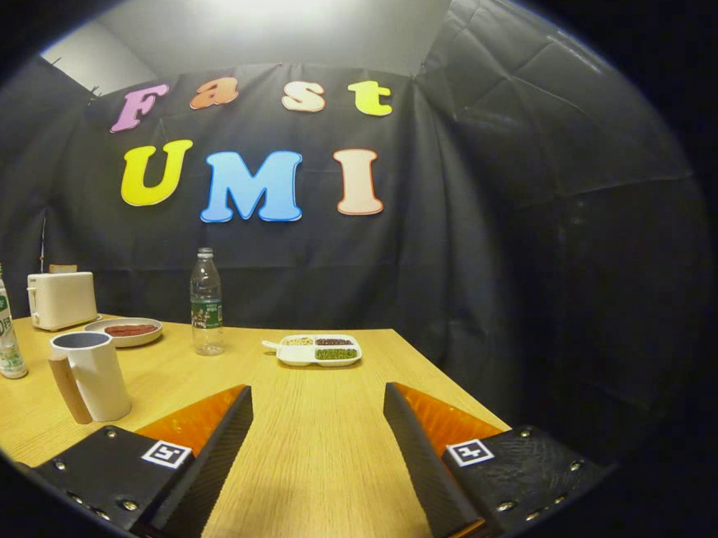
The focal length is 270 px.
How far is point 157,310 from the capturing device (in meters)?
0.75

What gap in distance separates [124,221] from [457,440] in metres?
1.15

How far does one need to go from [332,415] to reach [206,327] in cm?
32.4

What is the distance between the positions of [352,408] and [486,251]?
0.67 meters

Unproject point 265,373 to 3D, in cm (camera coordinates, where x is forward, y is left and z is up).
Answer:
(37.1, 14.2, -18.6)

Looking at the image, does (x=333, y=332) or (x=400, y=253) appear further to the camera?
(x=400, y=253)

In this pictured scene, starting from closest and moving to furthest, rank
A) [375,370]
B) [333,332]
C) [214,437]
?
[214,437] → [375,370] → [333,332]

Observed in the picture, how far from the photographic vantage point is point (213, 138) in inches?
32.40

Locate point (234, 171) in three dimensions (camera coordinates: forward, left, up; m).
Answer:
(0.840, 0.432, 0.410)

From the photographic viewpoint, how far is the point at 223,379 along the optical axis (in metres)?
0.33

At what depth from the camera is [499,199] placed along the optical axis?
2.249 ft

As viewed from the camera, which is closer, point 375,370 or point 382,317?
point 375,370

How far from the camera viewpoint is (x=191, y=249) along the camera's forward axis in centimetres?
79.7

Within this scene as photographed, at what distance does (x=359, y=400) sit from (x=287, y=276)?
2.110ft

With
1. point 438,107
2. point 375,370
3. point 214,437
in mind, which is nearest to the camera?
point 214,437

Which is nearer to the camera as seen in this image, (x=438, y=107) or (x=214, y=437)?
(x=214, y=437)

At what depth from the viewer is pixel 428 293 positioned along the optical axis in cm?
89.5

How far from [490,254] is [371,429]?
68.5 centimetres

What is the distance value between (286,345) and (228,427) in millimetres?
404

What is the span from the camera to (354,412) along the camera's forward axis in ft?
0.87

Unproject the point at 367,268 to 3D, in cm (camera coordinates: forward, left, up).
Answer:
(91.3, -2.8, 0.4)

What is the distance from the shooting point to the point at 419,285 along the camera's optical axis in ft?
2.97

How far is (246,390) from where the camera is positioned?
0.416ft
